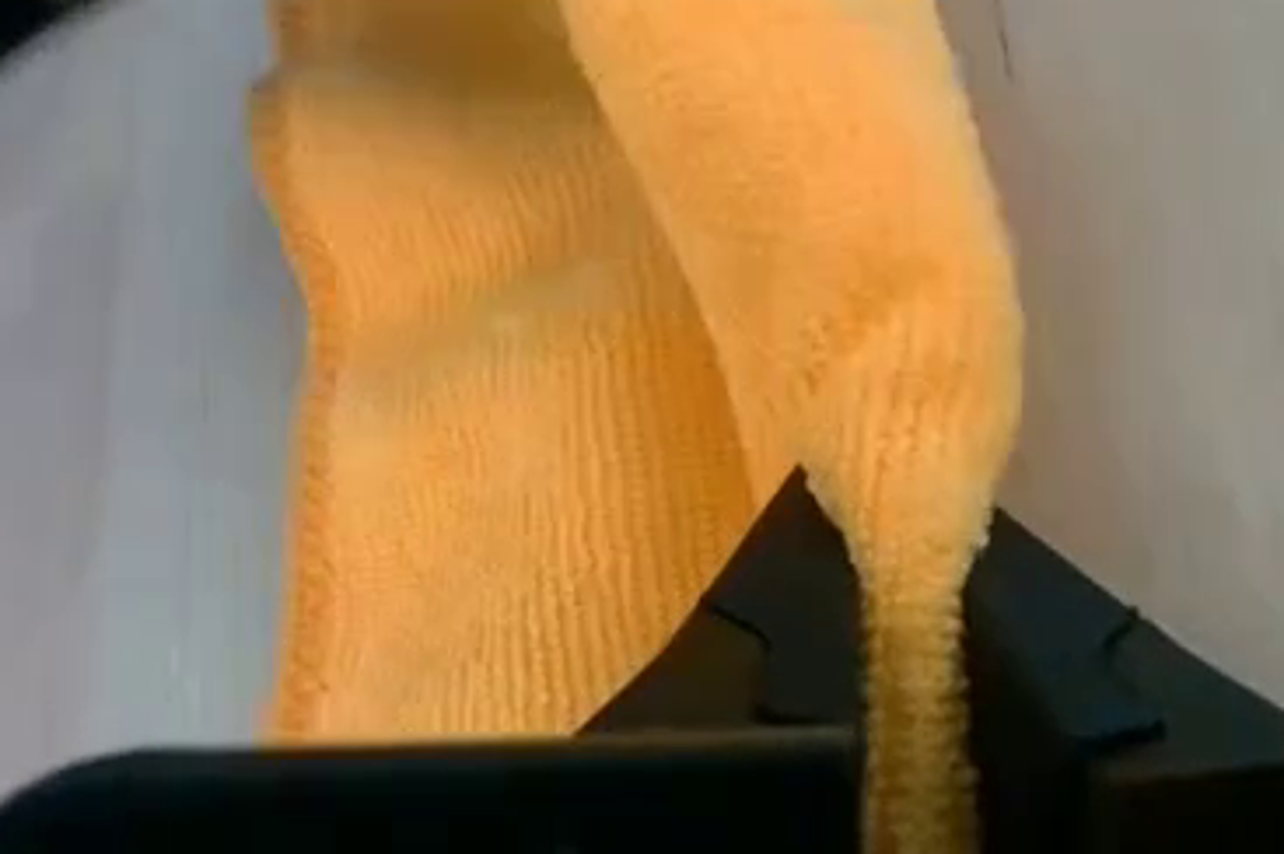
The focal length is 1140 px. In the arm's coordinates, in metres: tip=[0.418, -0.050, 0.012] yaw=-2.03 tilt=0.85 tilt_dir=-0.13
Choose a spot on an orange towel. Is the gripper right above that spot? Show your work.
Orange towel: at (914, 568)
Going straight down, the gripper lands at: (943, 573)
Gap right in the picture ≈ 0.007 m (measured parallel to the ground, though from here the point appears left of the landing spot)
Gap up in the picture ≈ -0.009 m
Picture right, in the arm's axes = (cos(yaw), sin(yaw)) = (cos(-2.03), sin(-2.03)) = (-0.443, -0.896)
Picture up, in the arm's axes = (-sin(yaw), cos(yaw)) = (0.896, -0.443)
Move = gap right · picture right + gap up · picture up = 0.007 · (-0.443, -0.896) + (-0.009) · (0.896, -0.443) = (-0.011, -0.002) m
Goal = tip + move = (0.418, -0.050) + (-0.011, -0.002) = (0.407, -0.052) m
Length of the move = √((-0.011)² + (-0.002)²) = 0.011 m
Lined up (within 0.02 m)? 0.011 < 0.02, so yes
